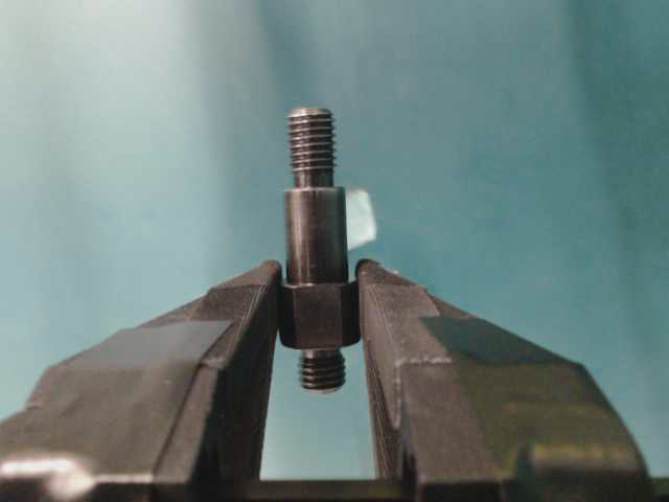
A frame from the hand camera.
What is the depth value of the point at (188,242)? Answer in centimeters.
About 20.0 cm.
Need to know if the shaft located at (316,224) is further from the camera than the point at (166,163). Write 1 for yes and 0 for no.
0
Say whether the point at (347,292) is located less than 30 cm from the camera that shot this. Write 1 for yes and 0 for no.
1
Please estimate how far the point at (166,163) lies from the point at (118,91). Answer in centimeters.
Roughly 2.6 cm in a straight line.
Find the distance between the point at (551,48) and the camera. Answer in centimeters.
19.3 cm.
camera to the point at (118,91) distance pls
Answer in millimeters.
The depth is 200 mm.
